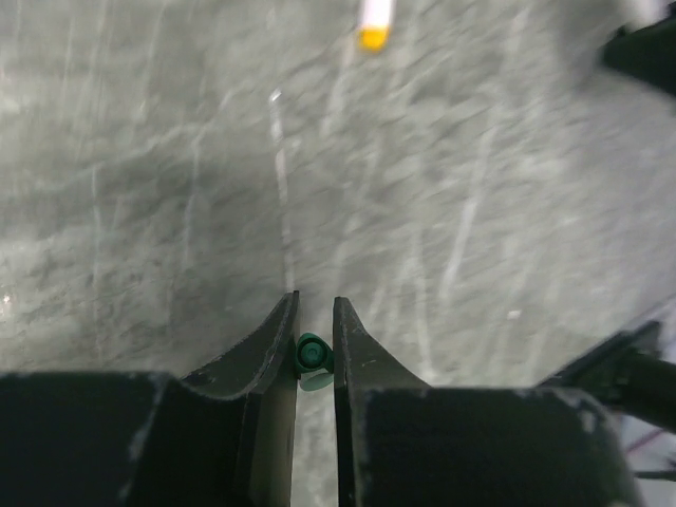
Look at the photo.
The actual distance between the small green cap at <314, 353> and the spot at pixel <443, 73> is close to 158 millimetres.
Relative to the camera, the spot at pixel <196, 235> sits at a depth of 152 millimetres.
Looking through the camera, the small green cap at <314, 353> is about 130 millimetres away.
In camera coordinates, the spot at pixel <470, 279> has a depth of 252 millimetres.
In this photo, of the spot at pixel <17, 20> and the spot at pixel <443, 73>, the one closer to the camera is the spot at pixel <17, 20>.
